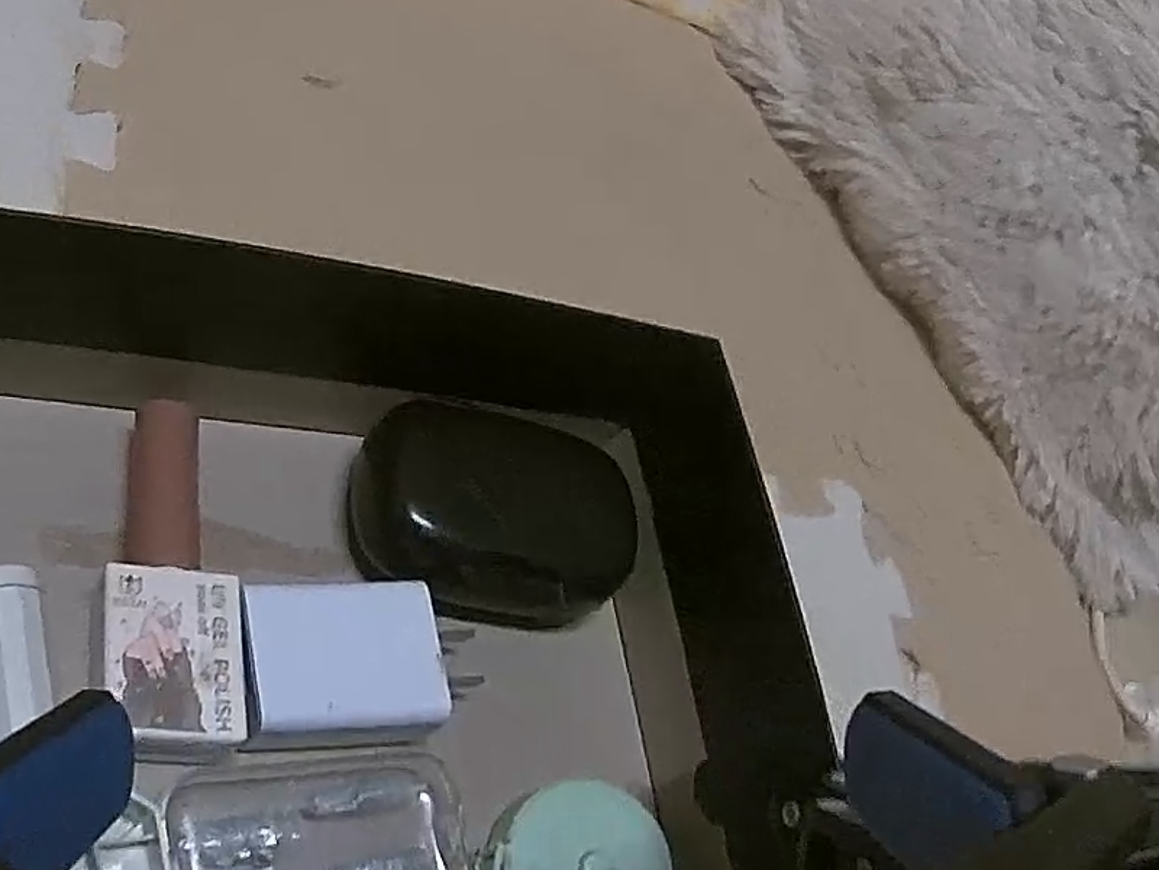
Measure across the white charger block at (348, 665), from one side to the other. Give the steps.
Physical size ≈ 3.7 cm
Edge pixels: (345, 585), (351, 743)
Apparent size = √((351 - 345)² + (743 - 585)²) = 158 px
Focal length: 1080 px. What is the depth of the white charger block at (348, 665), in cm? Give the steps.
Distance = focal length · physical size / apparent size = 1080 · 3.7 / 158 = 25.3 cm
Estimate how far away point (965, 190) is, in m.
0.45
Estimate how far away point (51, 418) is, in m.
0.26
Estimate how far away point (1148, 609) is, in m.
0.51
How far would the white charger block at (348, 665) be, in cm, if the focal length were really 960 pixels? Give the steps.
Distance = focal length · physical size / apparent size = 960 · 3.7 / 158 = 22.5 cm
